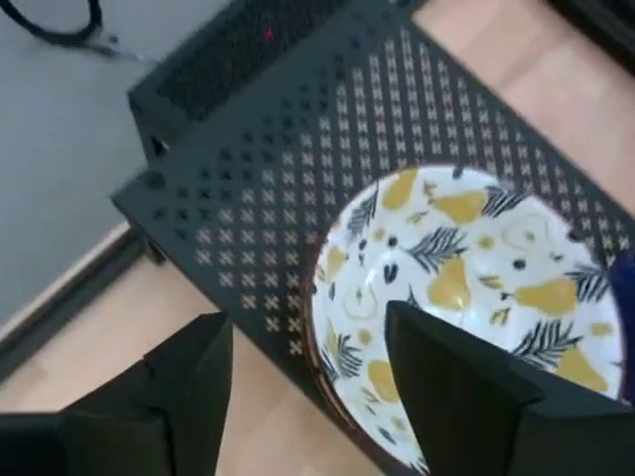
**gap between jaw tips and the cream floral mini bowl seen at (461, 279)? In inches, please.**
About 5.7in

